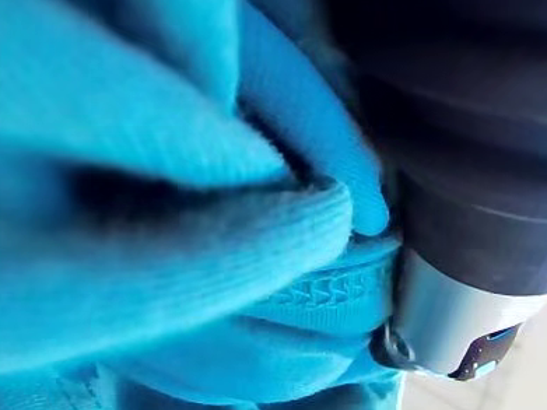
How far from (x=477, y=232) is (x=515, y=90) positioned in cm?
2.6

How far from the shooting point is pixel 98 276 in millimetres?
51

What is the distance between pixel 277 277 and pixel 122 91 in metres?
0.035

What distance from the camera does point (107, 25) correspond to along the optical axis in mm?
49

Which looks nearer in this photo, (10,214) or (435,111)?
(10,214)

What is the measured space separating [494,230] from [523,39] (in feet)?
0.106

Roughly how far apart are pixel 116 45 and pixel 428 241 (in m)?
0.058

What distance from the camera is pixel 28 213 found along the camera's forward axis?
0.163 feet

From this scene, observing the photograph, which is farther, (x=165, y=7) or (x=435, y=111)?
(x=435, y=111)

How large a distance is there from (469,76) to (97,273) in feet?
0.192

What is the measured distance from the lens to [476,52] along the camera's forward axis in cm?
6.2

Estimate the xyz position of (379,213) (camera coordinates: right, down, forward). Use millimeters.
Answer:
(18, 1, 72)

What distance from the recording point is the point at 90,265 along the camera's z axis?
0.051 meters

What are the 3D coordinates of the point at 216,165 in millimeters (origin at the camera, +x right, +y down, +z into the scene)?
(-7, -5, 55)

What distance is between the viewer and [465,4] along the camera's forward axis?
0.198 feet

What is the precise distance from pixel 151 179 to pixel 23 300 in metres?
0.019

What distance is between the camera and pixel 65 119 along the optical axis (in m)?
0.047

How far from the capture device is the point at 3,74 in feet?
0.144

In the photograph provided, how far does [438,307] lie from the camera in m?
0.081

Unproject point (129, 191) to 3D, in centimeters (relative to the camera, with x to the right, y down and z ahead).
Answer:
(-1.8, -0.2, 5.4)
